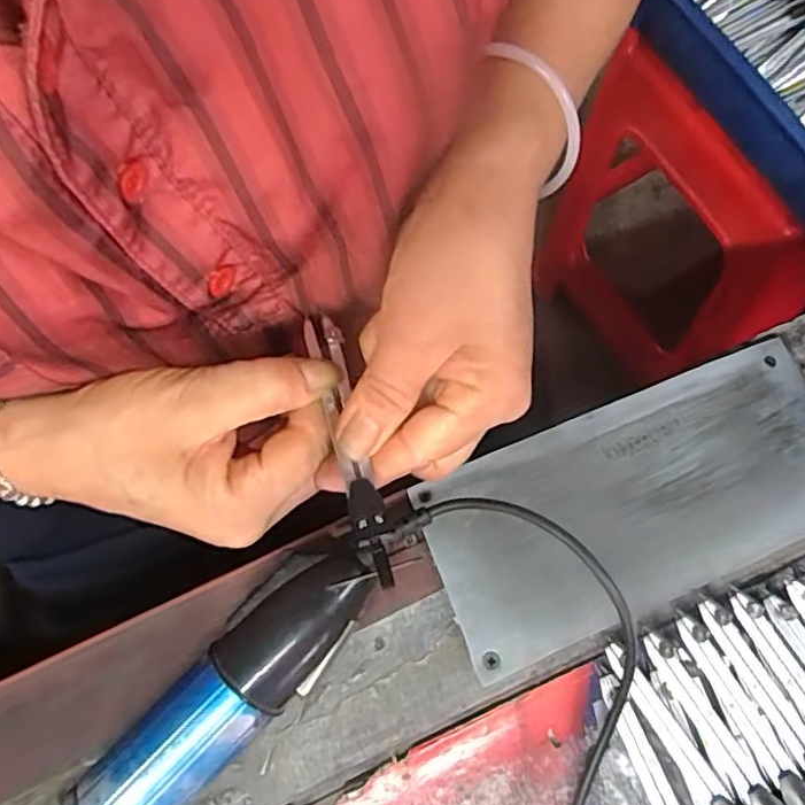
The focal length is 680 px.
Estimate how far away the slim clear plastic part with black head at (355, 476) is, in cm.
26.7
